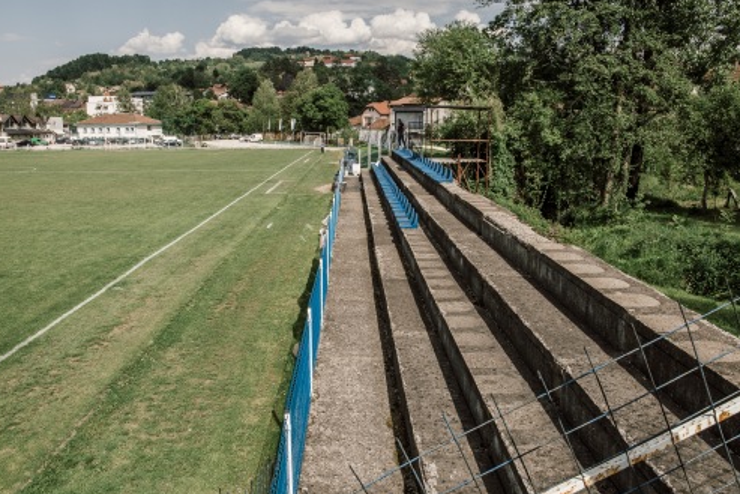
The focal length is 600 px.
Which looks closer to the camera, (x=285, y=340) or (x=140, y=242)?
(x=285, y=340)

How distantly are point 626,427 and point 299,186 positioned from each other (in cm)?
2690

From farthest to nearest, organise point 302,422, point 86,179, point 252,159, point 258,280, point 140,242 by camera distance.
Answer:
1. point 252,159
2. point 86,179
3. point 140,242
4. point 258,280
5. point 302,422

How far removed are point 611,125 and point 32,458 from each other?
65.8 ft

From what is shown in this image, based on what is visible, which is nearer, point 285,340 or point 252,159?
point 285,340

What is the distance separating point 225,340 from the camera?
9.52m

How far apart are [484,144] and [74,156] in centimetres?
4684

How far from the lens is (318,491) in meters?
5.00

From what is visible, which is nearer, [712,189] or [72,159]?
[712,189]

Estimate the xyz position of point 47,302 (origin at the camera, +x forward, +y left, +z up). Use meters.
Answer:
(11.39, 6.16, -1.06)

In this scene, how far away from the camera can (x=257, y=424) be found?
689cm

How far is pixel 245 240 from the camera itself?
56.4ft

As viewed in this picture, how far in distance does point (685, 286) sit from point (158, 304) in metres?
11.1

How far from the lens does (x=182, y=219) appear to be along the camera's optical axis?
20.4 meters

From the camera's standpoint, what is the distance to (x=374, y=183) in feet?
86.6

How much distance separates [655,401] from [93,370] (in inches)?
283

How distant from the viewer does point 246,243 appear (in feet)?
55.1

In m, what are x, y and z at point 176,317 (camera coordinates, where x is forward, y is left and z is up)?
(10.59, 3.43, -1.25)

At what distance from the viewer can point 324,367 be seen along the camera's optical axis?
24.1 feet

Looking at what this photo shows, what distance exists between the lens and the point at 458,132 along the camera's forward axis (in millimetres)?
26316

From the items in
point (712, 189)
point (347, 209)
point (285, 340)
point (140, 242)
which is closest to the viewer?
point (285, 340)

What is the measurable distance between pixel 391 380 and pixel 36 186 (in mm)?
29651

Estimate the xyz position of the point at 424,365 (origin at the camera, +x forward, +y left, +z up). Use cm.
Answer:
(680, -61, -134)
